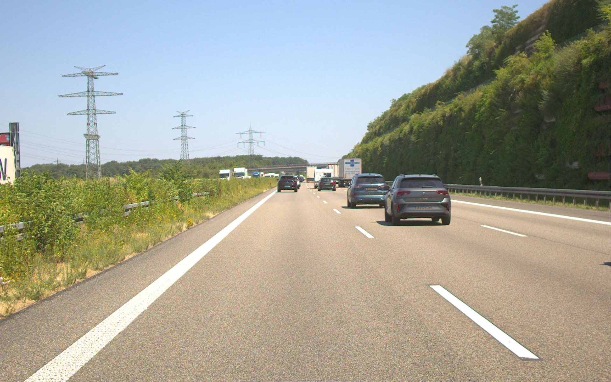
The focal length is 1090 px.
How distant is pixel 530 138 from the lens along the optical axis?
7709cm

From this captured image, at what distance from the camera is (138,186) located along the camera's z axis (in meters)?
33.5

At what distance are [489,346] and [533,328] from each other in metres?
1.36

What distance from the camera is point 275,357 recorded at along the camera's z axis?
9073 mm

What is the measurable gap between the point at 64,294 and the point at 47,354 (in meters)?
4.60

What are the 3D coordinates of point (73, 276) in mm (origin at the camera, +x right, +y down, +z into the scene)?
(-3165, 1223, 15016)

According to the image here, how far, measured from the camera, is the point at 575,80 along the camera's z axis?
65.2m

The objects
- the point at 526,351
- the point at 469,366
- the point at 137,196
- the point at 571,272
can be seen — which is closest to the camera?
the point at 469,366

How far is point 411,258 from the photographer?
19.8 meters

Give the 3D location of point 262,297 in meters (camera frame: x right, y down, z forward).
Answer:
(-0.52, 1.37, 13.65)

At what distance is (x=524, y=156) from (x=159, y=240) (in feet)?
186

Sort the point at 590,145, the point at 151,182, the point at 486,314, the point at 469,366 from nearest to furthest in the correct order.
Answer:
the point at 469,366 < the point at 486,314 < the point at 151,182 < the point at 590,145

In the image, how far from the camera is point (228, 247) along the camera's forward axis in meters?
22.8

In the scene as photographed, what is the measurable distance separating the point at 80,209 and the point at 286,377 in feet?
43.7

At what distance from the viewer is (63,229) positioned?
19.5 m

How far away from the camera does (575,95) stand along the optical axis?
221 ft

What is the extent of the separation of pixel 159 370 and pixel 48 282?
609cm

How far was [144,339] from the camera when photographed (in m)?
10.1

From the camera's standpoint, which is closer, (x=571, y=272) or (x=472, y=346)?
(x=472, y=346)

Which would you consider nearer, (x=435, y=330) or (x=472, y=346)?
(x=472, y=346)

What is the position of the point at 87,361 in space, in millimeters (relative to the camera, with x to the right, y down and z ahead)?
(-1759, 1413, 8890)

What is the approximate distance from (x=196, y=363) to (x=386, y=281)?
7.10 meters
